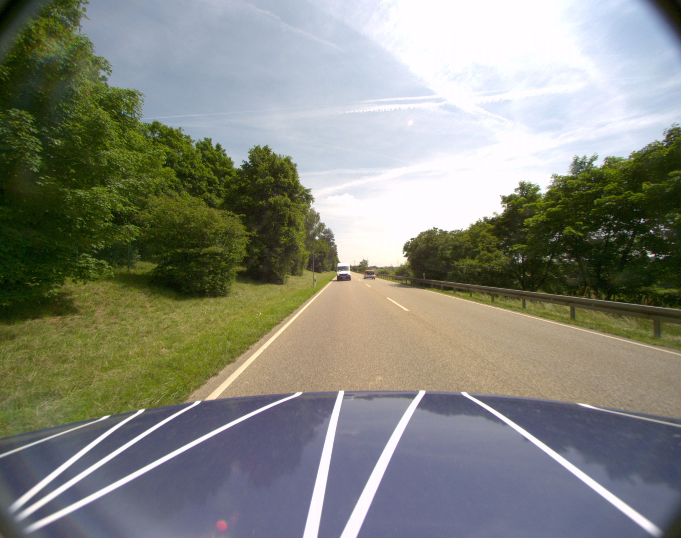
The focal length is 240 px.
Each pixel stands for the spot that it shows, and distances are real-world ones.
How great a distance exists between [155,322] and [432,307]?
10.6 metres

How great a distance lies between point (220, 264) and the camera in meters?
13.2

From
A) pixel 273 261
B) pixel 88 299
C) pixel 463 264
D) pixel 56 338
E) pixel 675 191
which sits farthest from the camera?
pixel 273 261

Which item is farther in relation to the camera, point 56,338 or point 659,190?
point 659,190

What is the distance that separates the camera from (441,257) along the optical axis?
2264cm

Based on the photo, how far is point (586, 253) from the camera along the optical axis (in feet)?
49.0

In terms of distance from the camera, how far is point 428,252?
23127 millimetres

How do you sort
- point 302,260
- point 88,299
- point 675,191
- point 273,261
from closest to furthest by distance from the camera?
point 88,299
point 675,191
point 273,261
point 302,260

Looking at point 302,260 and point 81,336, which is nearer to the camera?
point 81,336

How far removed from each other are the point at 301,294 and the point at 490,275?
48.4ft

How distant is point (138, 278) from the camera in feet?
41.4

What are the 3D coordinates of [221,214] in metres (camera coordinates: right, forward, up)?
(-7.12, 14.12, 3.37)

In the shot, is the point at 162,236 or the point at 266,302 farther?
the point at 266,302

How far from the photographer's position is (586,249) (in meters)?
14.8

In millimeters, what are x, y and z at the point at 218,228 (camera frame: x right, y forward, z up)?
(-6373, 12402, 2261)

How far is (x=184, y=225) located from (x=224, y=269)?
2.90 m

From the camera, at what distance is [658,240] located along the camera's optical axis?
1466 cm

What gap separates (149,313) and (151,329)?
2.16 m

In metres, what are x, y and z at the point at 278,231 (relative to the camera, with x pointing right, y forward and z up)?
(-6.29, 23.79, 3.97)

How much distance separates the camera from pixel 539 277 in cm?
2419

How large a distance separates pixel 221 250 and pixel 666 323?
15.7 meters

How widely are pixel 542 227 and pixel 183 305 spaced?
23.2m

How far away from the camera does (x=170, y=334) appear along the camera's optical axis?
7.30m
